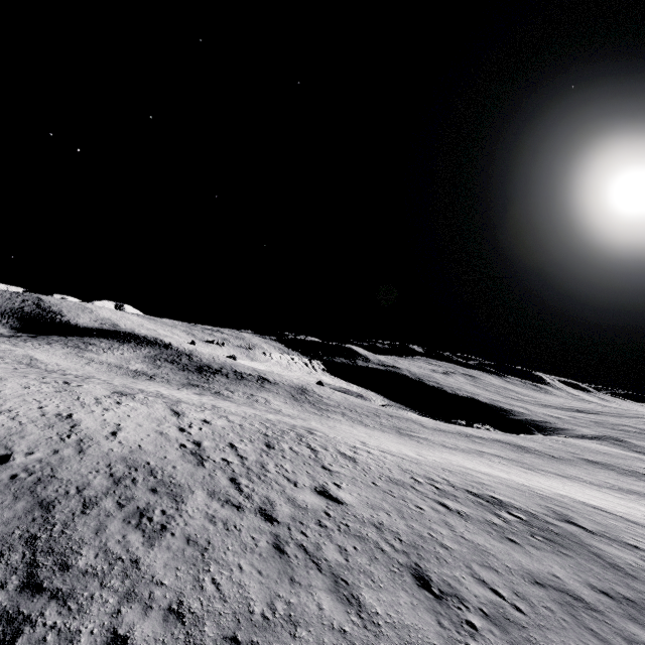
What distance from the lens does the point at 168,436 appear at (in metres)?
15.4

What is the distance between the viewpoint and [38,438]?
40.3 ft

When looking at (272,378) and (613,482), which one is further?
(272,378)

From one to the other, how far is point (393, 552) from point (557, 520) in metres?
10.8

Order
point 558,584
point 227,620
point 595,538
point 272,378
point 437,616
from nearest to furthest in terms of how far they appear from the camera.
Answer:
1. point 227,620
2. point 437,616
3. point 558,584
4. point 595,538
5. point 272,378

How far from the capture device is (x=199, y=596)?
7.06 metres

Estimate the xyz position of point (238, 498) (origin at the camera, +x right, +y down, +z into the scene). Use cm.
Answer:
(-292, 610, 1120)

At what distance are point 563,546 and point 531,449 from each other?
4464 cm

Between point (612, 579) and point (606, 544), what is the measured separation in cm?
375

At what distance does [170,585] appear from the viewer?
7.19 metres

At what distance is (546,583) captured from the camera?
995cm

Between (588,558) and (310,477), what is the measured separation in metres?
10.8

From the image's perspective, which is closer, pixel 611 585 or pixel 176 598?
pixel 176 598

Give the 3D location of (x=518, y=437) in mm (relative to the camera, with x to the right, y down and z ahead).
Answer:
(36336, 21390, 59781)

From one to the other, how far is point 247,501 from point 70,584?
17.1 feet

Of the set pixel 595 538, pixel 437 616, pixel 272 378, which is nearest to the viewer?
pixel 437 616

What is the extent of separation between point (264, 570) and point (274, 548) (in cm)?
89

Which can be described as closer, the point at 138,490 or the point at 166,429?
the point at 138,490

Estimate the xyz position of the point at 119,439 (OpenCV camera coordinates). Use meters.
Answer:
(-8.68, 5.02, 13.78)

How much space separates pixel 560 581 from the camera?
1020cm

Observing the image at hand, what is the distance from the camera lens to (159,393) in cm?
2853

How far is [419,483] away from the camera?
16.6 meters

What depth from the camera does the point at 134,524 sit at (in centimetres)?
885
